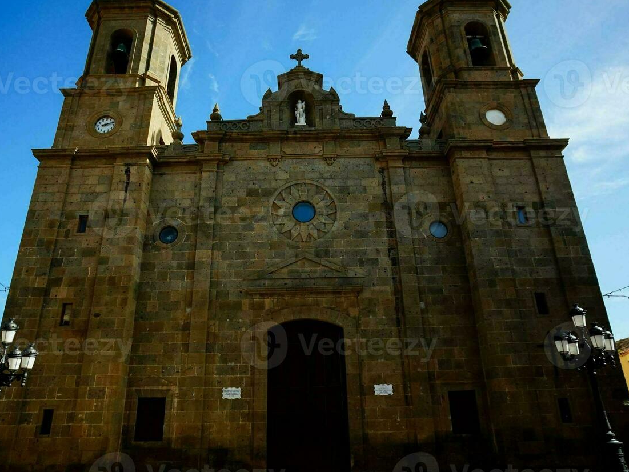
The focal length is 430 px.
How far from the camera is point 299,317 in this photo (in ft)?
49.9

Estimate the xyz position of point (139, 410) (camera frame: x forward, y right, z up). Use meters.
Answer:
(14.10, -5.77, -5.72)

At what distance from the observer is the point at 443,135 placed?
756 inches

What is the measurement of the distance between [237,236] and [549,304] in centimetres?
1141

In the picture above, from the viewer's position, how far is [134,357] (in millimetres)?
14677

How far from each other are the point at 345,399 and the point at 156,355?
658cm

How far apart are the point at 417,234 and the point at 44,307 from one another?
537 inches

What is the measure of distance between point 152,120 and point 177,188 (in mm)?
3409

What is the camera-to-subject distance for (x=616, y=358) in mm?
14728

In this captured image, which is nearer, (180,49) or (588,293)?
(588,293)

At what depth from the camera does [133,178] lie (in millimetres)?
16644

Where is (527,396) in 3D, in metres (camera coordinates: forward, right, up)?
(13.92, 6.76, -5.09)

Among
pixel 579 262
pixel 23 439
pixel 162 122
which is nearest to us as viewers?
pixel 23 439

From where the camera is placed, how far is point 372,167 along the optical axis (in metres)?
17.6

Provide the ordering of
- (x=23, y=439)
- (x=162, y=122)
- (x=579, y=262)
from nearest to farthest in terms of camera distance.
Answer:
(x=23, y=439)
(x=579, y=262)
(x=162, y=122)

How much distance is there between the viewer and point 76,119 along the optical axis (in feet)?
59.2

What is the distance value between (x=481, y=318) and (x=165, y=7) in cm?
2008

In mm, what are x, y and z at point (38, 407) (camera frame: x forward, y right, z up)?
(13561, -8782, -5442)

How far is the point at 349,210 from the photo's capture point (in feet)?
55.2

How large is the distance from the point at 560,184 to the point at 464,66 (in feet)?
22.0

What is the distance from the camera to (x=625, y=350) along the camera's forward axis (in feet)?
84.9

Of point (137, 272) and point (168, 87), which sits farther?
point (168, 87)

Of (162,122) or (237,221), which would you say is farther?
(162,122)
